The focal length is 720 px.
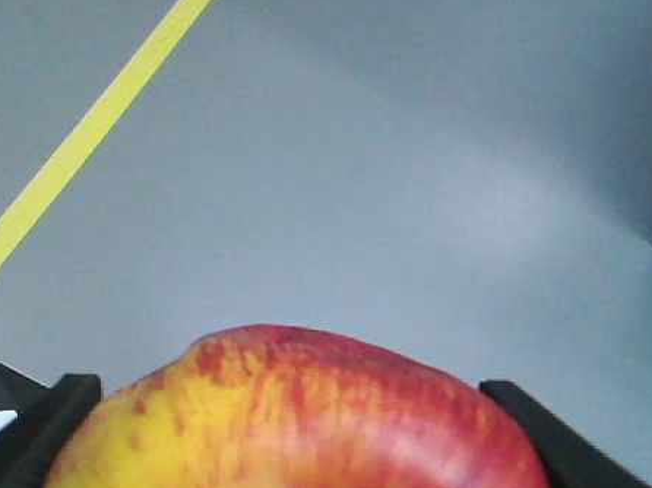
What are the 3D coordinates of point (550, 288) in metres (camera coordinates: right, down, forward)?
(0.386, 0.077, 1.266)

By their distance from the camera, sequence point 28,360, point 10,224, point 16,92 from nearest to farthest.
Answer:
1. point 28,360
2. point 10,224
3. point 16,92

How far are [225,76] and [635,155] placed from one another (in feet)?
2.589

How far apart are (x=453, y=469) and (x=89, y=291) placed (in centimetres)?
116.7

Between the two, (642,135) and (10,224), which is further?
(642,135)

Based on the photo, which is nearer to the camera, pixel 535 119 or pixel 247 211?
pixel 247 211

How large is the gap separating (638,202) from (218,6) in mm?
891

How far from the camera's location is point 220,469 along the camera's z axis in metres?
0.078

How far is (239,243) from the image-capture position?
124.2 cm

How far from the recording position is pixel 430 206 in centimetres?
130.6

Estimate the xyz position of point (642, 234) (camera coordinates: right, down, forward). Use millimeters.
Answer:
(565, -17, 1326)

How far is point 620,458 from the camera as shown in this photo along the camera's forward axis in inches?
45.71

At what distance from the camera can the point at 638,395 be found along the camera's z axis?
47.13 inches

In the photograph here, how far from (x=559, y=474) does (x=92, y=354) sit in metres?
1.126

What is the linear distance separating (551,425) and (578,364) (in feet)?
3.878

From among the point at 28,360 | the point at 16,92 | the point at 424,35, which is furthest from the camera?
the point at 424,35

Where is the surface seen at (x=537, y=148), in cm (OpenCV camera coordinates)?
(39.6, -18.1, 138.1)

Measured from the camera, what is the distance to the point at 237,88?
1377 mm

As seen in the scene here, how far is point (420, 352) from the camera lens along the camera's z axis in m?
1.195

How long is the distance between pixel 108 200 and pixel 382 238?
1.588ft

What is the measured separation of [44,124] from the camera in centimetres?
130.0

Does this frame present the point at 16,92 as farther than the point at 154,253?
Yes

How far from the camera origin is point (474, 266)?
1.268 m
